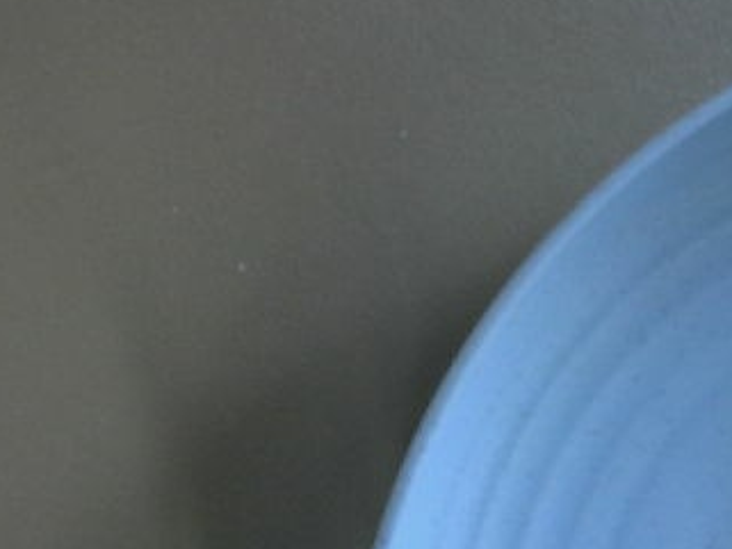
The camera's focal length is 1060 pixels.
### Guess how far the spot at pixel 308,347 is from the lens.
About 179 mm.

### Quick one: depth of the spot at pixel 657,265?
About 172 mm.

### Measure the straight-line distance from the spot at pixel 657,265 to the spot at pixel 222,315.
Best guess: 72 mm.

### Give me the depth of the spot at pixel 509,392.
Depth: 164 mm.

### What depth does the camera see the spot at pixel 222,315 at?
The spot at pixel 222,315 sits about 176 mm away.

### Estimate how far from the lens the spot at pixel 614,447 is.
Depth: 179 mm.

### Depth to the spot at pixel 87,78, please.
Estimated at 174 mm.

